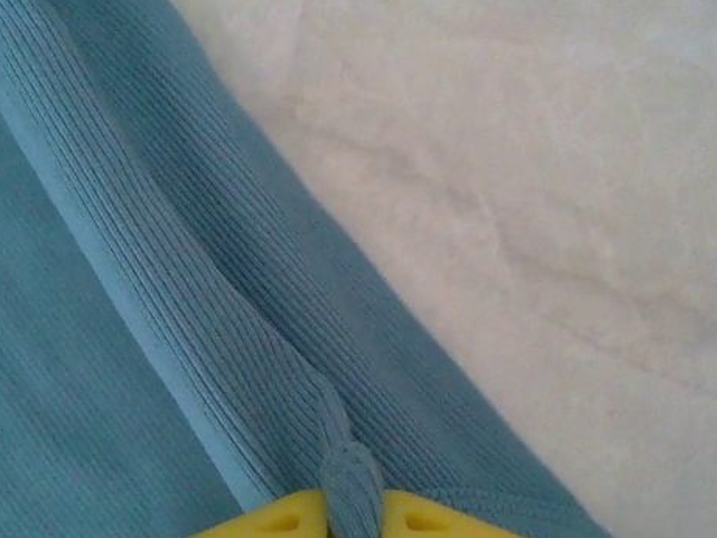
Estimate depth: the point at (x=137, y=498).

12.8 centimetres

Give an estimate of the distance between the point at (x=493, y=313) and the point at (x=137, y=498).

9.0 centimetres

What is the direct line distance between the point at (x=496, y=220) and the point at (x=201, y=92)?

7.6 centimetres

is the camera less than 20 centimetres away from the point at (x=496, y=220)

Yes

